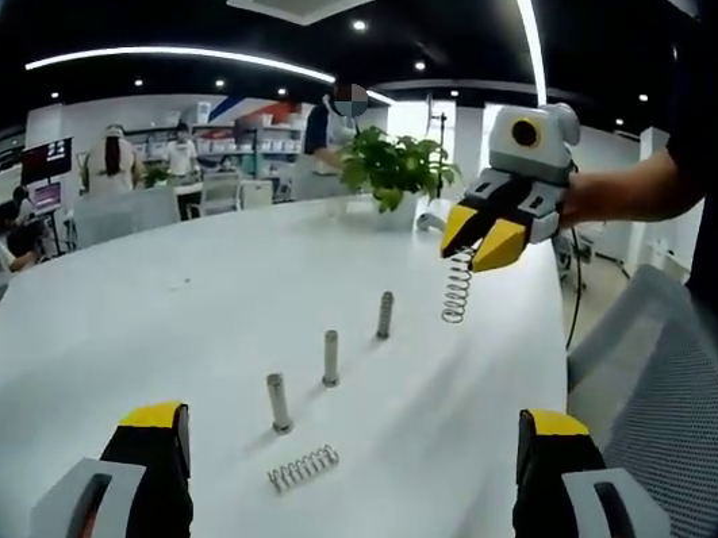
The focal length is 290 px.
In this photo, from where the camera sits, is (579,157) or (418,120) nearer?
(579,157)

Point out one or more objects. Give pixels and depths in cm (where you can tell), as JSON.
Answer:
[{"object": "leafy green potted plant", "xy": [396, 168], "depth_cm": 82.8}, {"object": "curved strip light", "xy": [179, 50]}, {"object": "grey mesh-backed office chair", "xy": [698, 391]}]

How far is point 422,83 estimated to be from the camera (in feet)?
14.44

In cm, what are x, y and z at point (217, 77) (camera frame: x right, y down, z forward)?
(-234.0, -317.3, 351.5)

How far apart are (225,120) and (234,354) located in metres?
4.91

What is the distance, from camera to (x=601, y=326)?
10.34 inches

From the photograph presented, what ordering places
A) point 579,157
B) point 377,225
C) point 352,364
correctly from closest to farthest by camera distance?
point 352,364, point 377,225, point 579,157

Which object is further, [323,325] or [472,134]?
[472,134]

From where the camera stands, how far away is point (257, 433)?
194mm

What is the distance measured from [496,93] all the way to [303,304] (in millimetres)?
5530

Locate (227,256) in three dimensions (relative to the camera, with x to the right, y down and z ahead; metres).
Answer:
(-0.295, -0.030, 0.597)

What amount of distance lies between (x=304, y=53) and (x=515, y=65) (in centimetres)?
327.1

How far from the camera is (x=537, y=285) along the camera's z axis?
20.24 inches

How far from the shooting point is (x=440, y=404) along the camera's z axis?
9.24 inches

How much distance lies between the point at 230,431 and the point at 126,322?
0.27 metres

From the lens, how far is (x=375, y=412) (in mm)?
226

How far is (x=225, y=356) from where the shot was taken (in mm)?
283

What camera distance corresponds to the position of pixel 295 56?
3.58 m
